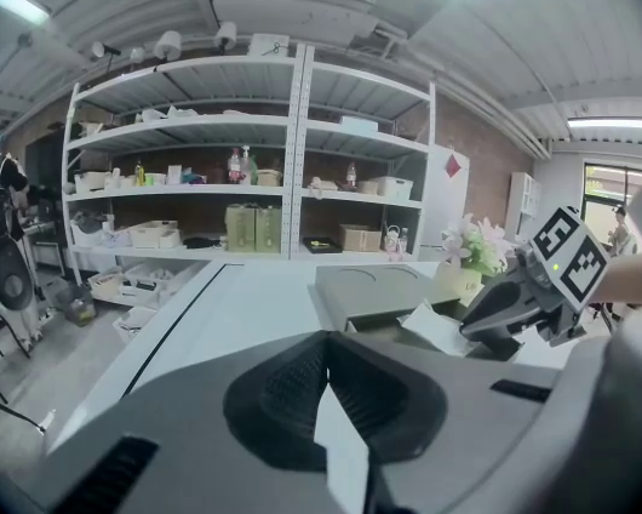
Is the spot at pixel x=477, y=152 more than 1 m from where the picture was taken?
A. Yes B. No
A. Yes
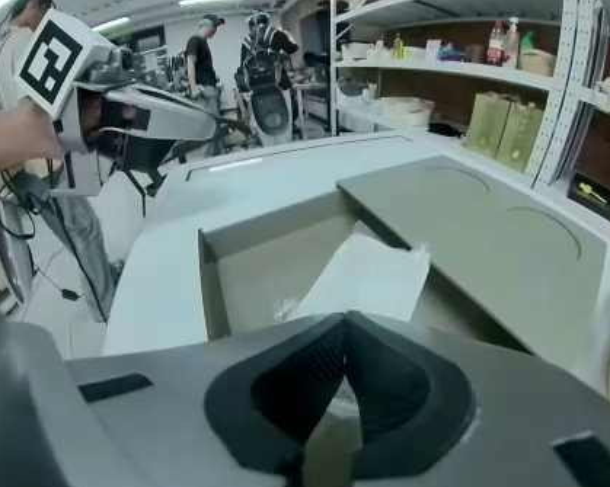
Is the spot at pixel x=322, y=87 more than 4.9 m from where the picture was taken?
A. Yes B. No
B. No
